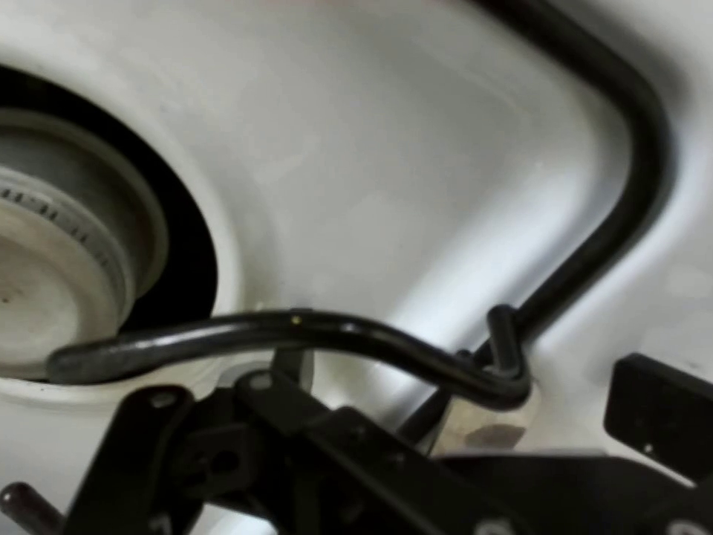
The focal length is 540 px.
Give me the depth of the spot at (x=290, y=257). Around 14.1 cm.
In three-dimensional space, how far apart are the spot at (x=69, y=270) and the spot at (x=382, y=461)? Around 8.2 cm.
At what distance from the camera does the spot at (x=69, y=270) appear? Around 12.0 cm.
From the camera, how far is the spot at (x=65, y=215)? Around 11.7 cm.
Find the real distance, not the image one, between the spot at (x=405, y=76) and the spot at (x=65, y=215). Around 7.8 cm.
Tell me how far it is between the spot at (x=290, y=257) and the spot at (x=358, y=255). Around 1.8 cm.
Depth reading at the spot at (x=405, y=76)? Around 11.3 cm.
